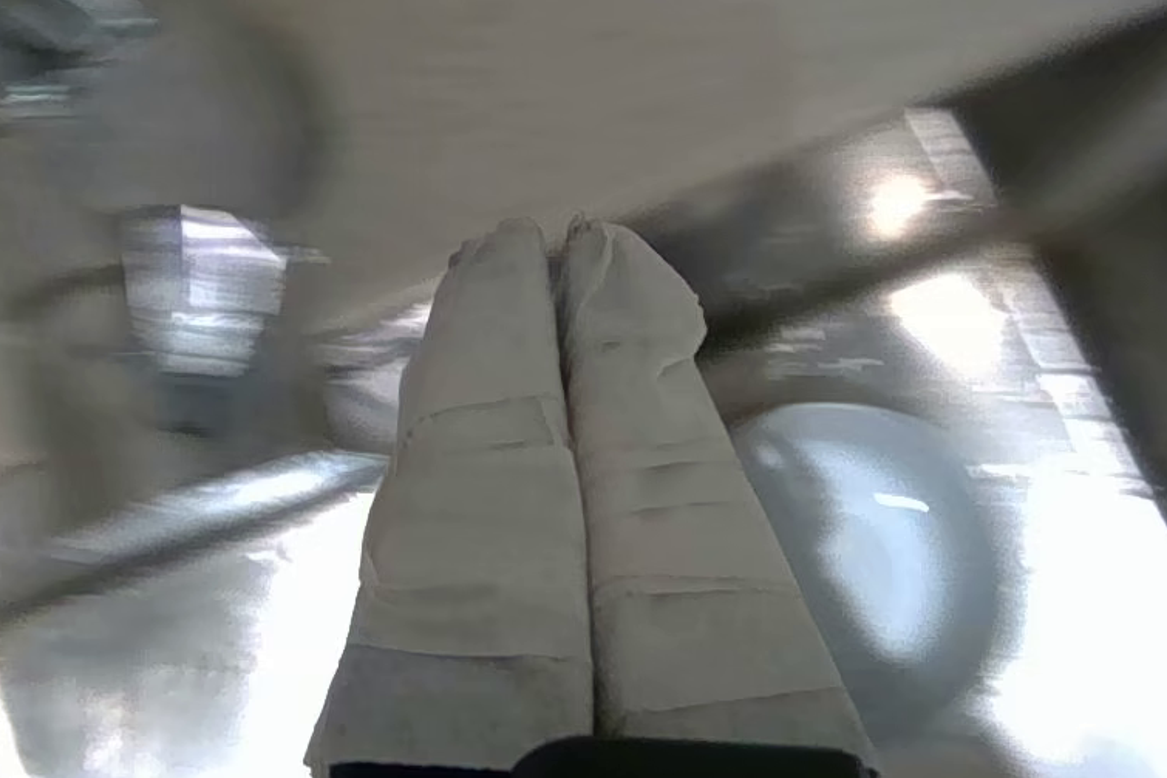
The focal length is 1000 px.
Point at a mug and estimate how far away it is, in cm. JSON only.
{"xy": [880, 532], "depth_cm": 37.1}
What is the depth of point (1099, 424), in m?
0.356
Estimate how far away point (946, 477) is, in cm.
36.4
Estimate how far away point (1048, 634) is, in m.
0.354
